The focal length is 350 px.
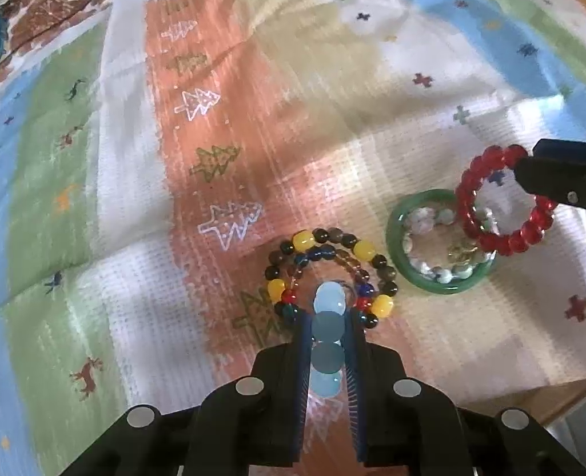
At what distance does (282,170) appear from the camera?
24.0cm

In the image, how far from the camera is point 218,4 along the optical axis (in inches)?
14.08

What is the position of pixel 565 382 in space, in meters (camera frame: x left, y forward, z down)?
(-0.175, 0.164, 0.096)

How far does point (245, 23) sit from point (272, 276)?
288 millimetres

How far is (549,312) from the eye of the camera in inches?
7.28

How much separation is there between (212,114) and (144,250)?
0.132m

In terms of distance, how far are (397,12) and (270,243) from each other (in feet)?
0.964

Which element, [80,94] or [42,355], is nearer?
[42,355]

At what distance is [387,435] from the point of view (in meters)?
0.065

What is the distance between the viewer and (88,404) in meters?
0.196

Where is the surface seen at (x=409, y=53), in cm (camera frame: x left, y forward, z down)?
(-10.6, 28.5, -17.5)

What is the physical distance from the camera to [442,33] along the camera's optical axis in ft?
0.969

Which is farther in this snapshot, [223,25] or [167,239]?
[223,25]

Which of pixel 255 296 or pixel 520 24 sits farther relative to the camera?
pixel 520 24

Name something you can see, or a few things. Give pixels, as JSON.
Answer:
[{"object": "light blue bead bracelet", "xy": [327, 311]}, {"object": "multicoloured bead bracelet", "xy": [329, 247]}, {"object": "pale bead bracelet", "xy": [426, 262]}]

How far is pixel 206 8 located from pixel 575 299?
47.9cm

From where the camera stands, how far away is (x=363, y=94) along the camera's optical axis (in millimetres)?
270

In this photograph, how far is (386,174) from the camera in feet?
0.789
